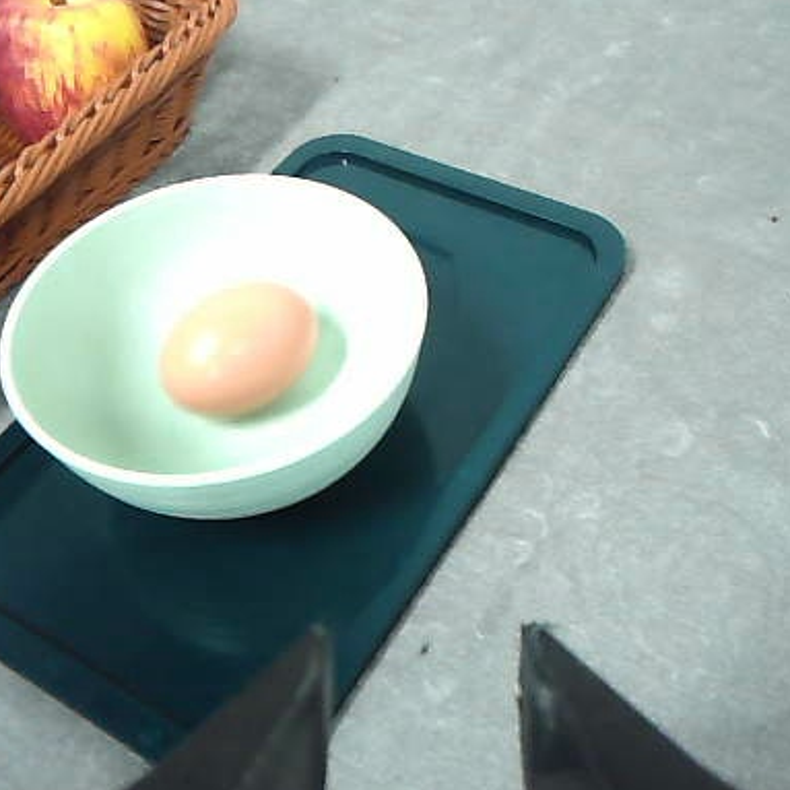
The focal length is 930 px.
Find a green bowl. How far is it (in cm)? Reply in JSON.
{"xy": [89, 318], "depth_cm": 32.4}
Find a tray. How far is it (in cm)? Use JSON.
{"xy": [137, 613], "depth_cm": 30.0}
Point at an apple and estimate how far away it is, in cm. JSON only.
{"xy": [58, 29], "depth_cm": 38.9}
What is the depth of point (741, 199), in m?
0.403
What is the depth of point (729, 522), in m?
0.312
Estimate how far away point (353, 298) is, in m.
0.336
